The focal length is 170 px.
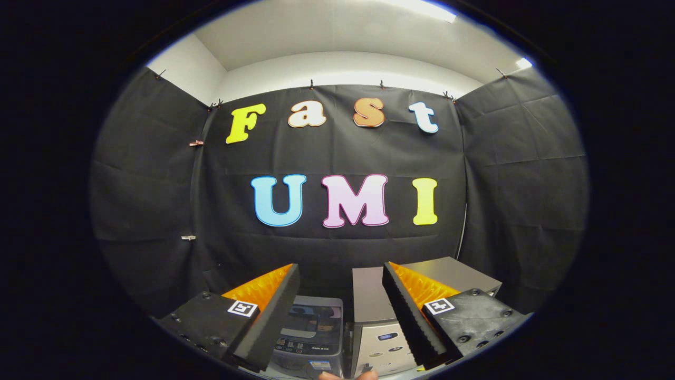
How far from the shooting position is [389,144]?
952mm

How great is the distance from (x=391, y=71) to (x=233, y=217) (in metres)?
1.72

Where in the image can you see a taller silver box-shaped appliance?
(374, 316)

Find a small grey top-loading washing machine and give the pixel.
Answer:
[311,329]

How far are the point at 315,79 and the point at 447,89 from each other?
44.44 inches

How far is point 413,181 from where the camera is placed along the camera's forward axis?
3.044 feet

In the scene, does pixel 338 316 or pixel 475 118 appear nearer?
pixel 338 316

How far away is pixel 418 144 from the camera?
948mm

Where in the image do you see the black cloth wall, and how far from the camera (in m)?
[337, 158], 0.937 m

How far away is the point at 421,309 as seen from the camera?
0.223 feet

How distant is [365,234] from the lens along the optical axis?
89.8 cm

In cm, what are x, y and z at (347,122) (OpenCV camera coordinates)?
(2.9, -52.0, 96.1)

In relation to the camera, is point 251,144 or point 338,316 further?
point 251,144

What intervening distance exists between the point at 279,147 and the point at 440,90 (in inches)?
55.08

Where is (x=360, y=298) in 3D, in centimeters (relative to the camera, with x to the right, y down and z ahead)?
(4.6, 28.6, 35.4)

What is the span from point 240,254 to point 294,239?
386 mm

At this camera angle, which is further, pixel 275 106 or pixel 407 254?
pixel 275 106

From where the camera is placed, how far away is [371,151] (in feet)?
3.10

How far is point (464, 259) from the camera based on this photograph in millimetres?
858

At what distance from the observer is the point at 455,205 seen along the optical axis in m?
0.91
